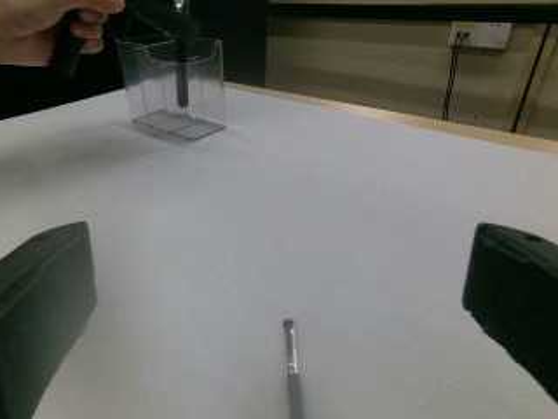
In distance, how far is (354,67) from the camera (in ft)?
5.08

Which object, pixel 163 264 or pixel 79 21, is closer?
pixel 163 264

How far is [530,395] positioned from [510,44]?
1.40 m

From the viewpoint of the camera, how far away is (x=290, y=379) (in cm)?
17.5

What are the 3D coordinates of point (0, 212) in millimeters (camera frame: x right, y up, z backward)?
(-236, -2, -299)

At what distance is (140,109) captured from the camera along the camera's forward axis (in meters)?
0.46

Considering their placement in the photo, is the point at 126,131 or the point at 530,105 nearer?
the point at 126,131

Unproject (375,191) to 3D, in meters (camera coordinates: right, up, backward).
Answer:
(0.081, 0.015, -0.329)

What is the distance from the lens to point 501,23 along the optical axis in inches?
49.00

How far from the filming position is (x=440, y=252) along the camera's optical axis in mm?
259

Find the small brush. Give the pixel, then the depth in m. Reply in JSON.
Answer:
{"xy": [292, 367], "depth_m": 0.181}

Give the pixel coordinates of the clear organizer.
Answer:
(171, 86)

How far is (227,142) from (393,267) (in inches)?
9.79

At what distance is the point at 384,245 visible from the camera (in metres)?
0.27

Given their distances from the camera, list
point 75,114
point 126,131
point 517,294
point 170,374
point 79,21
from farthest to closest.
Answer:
point 75,114, point 126,131, point 79,21, point 170,374, point 517,294

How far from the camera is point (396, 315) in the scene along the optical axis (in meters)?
0.21

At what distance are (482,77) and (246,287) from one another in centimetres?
140.8

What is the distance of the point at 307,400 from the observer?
169mm

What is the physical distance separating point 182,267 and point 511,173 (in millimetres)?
298
